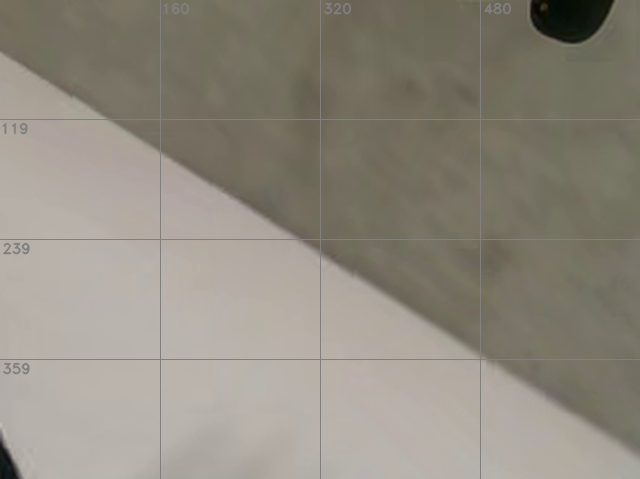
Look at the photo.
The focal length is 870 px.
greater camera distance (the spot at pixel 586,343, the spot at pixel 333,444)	the spot at pixel 586,343
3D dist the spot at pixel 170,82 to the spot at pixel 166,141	52 millimeters
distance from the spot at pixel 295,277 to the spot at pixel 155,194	129 millimeters
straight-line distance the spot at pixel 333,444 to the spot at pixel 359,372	75 millimeters
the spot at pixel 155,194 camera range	676 millimeters
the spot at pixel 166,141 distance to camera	749 millimeters
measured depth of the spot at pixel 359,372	604 millimeters
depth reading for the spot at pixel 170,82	738 millimeters
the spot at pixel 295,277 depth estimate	667 millimeters
